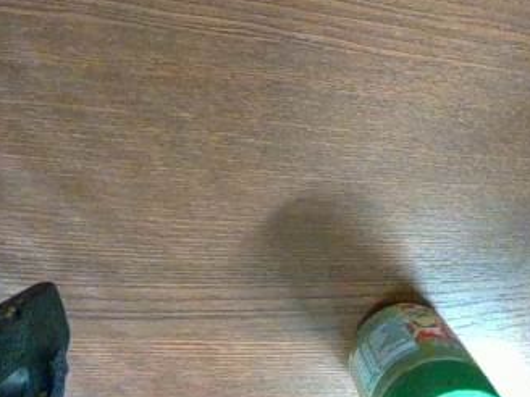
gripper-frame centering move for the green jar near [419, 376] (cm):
4.4 to the right, 15.3 down
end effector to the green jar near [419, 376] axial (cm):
10.6
